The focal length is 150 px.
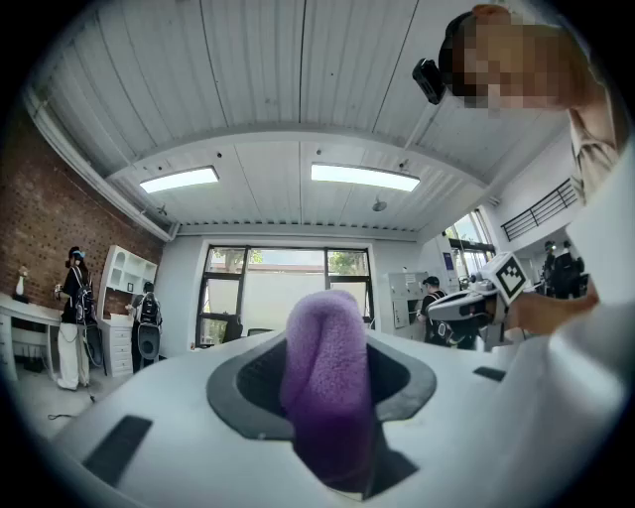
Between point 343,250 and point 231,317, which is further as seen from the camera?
point 343,250

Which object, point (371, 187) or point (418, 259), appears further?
point (418, 259)

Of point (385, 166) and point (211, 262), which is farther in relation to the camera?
point (211, 262)

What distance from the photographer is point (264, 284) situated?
9.382 ft

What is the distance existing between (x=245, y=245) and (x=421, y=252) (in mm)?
3940

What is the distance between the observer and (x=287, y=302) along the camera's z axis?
2770 millimetres

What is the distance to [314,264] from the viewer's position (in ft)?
10.153

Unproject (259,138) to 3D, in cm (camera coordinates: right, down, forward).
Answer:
(-54.4, -106.9, 110.5)

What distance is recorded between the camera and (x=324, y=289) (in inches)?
114.82

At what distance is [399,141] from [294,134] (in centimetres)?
107.2

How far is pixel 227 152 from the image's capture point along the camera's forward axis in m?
1.353

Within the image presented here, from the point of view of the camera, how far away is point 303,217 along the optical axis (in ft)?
8.888

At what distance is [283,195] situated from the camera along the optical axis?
2.136 metres

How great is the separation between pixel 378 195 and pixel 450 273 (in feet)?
9.092

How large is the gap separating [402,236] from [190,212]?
173.91 inches

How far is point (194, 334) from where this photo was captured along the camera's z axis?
222.5 centimetres

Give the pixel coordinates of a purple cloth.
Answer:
(326, 379)

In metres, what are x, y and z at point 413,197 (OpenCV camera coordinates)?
(1.524, -0.936, 2.108)
